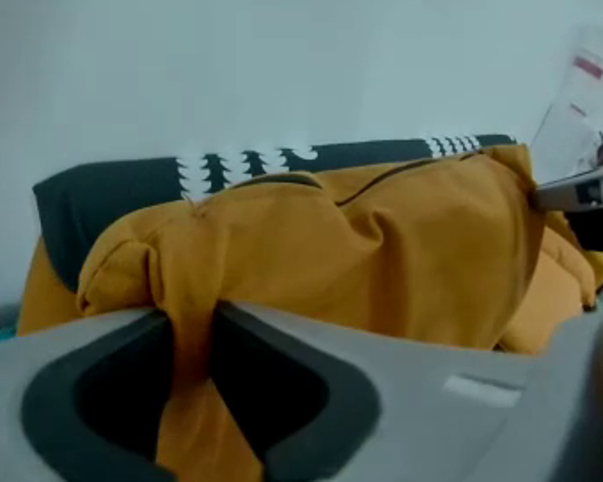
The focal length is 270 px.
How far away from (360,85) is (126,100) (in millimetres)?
390

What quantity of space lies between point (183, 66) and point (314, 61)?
0.661 feet

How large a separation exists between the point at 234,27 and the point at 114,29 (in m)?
0.151

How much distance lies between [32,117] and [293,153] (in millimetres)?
396

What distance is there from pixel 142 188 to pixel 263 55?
25.0cm

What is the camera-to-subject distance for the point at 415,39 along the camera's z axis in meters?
0.436

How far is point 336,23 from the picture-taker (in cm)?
33.1

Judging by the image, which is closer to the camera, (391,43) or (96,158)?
(96,158)

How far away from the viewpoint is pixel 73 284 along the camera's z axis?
0.276m

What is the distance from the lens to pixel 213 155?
1.210ft

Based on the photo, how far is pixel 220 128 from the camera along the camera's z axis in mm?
357

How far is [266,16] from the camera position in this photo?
0.895 feet

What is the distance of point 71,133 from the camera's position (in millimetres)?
236

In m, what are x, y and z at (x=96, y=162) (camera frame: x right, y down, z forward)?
(-0.275, -0.100, 0.282)

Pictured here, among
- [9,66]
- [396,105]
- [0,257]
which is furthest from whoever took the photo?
[396,105]

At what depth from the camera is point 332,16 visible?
12.60 inches

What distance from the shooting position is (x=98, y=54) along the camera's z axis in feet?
0.627

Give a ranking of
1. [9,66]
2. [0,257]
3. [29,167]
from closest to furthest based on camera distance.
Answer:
[9,66]
[29,167]
[0,257]

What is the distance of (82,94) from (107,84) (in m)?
0.035

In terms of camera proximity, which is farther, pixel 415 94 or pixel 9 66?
pixel 415 94

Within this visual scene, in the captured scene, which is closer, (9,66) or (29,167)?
(9,66)

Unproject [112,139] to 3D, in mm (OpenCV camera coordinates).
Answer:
(-243, -130, 275)

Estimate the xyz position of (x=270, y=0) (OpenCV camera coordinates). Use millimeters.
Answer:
(-13, -296, 259)
